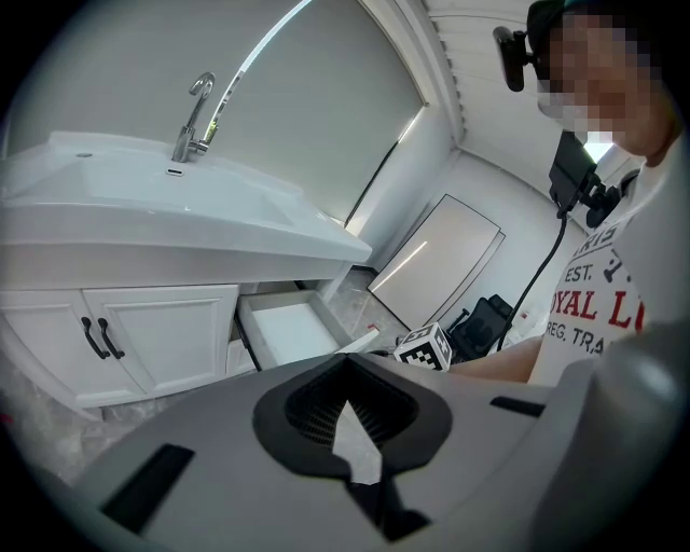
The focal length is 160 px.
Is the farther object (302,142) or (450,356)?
(302,142)

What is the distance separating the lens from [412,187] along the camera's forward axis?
7.266ft

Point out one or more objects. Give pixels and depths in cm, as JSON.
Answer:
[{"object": "drawer", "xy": [284, 330], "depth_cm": 44.2}]

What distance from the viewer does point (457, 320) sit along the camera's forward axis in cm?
155.2

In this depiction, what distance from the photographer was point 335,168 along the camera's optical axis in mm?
1605

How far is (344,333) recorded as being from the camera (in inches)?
19.64

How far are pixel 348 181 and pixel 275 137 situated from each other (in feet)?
3.290

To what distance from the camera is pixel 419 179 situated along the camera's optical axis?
219.6 cm

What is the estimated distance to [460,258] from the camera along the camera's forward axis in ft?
6.181

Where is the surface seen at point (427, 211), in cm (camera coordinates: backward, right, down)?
(-251.1, 138.5, -108.5)

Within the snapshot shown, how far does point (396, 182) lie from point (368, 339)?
2180 mm

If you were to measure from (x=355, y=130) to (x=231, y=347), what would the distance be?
2.044 m

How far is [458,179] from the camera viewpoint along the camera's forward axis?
218.3cm

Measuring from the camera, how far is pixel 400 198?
88.12 inches

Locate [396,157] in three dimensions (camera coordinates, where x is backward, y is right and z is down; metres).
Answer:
(-1.827, 0.659, -1.549)

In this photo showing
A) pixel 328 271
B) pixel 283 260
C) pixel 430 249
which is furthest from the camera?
pixel 430 249

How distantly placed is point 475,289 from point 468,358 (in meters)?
1.074

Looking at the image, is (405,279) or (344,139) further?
(405,279)
